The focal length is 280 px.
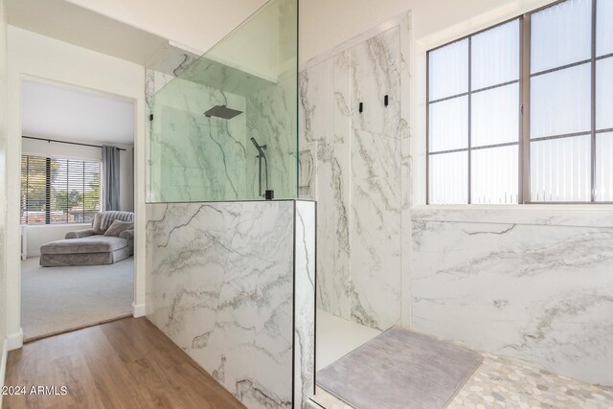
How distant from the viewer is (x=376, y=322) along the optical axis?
217 centimetres

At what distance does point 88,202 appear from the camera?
6453 millimetres

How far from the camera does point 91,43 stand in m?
2.34

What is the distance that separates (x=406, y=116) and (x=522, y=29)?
79 cm

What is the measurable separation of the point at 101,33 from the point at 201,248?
1925 mm

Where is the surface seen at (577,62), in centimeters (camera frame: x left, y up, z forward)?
(-148, 78, 153)

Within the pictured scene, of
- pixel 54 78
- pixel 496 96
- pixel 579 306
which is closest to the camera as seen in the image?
pixel 579 306

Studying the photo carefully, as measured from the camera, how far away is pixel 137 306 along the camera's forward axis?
262 centimetres

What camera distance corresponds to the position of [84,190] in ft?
21.1

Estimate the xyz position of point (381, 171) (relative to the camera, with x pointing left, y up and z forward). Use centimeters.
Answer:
(-58, 25, 215)

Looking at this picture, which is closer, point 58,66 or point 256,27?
point 256,27

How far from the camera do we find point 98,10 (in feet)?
6.55

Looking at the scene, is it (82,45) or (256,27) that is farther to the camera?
(82,45)

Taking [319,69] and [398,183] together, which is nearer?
[398,183]

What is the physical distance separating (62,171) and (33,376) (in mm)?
6013

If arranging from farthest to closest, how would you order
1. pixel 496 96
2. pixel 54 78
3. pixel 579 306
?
pixel 54 78, pixel 496 96, pixel 579 306

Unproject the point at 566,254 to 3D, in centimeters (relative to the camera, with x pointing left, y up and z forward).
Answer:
(-134, -26, 145)

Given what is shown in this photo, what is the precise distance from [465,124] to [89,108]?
525 centimetres

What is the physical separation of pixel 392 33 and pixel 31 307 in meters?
4.06

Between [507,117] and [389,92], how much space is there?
0.78 metres

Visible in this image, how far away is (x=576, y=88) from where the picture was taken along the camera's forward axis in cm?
154

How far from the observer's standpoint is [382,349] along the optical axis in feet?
5.78

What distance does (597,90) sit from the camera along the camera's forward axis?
1.48 meters
